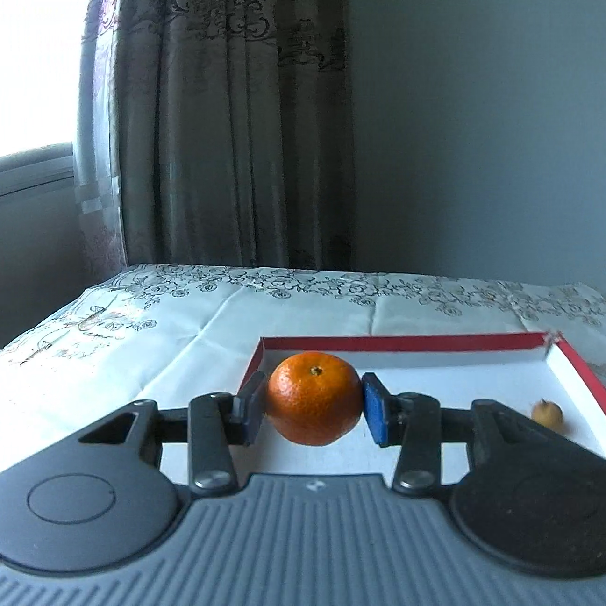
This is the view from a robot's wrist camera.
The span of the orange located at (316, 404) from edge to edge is 3.4 cm.
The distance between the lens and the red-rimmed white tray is 31.5 cm.
